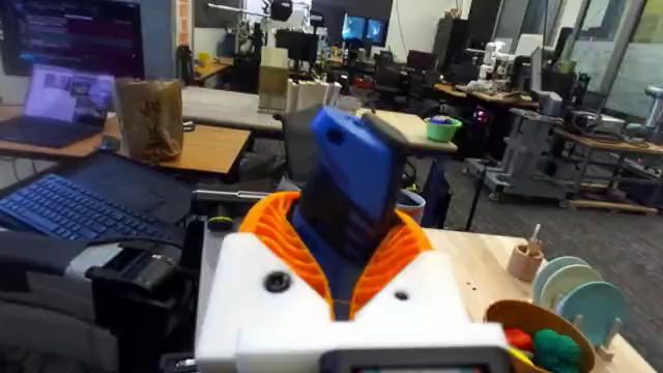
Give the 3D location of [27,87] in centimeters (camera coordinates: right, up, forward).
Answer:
(-132.0, 39.8, 161.8)

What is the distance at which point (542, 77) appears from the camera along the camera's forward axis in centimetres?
419.4

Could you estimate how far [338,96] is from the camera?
2.51 metres

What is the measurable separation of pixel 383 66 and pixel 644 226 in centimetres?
391.1

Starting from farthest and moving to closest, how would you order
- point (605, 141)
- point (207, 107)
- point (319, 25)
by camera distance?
point (319, 25)
point (605, 141)
point (207, 107)

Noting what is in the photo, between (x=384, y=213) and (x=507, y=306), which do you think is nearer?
(x=384, y=213)

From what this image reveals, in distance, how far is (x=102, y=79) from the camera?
1607 mm

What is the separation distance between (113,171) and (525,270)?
96.7cm

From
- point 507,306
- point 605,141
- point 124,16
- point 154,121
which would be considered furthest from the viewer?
point 605,141

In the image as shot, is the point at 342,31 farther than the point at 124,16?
Yes

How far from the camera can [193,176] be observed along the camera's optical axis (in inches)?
53.57

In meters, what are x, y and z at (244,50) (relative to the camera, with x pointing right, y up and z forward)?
(-1.436, 2.062, 5.987)

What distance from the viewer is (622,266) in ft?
9.62

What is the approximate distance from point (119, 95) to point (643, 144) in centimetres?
470.5

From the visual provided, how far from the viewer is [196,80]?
3.42 metres

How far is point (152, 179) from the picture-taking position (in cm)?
89.9

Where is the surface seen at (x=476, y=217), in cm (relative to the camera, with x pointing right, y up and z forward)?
(126.9, -33.1, 343.1)

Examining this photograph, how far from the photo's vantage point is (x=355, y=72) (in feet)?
20.31

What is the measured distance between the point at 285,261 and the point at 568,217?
4.30 meters

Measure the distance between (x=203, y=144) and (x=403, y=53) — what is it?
5676 mm

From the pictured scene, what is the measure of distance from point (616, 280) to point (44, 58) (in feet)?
12.10

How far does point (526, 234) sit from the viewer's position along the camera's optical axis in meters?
3.23
